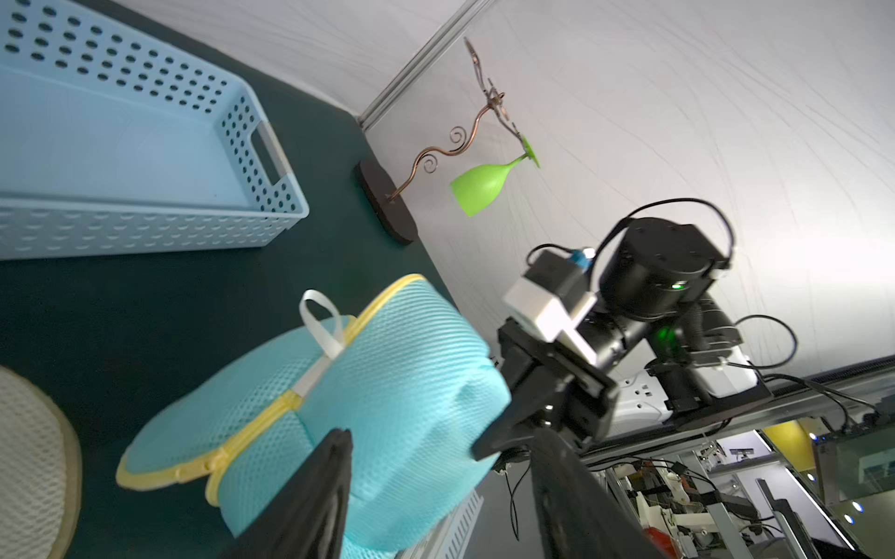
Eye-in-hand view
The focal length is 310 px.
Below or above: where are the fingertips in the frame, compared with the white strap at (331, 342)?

The fingertips appear below the white strap at (331, 342) in the frame.

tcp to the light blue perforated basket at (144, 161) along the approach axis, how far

0.295 metres or so.

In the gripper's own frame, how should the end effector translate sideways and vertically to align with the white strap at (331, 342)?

The gripper should go 0.064 metres left and 0.028 metres down.

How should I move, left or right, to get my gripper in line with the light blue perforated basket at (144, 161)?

Should be left.

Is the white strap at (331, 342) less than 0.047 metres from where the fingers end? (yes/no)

No.

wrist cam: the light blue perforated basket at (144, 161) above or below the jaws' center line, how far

0.032 metres up in the tool frame.

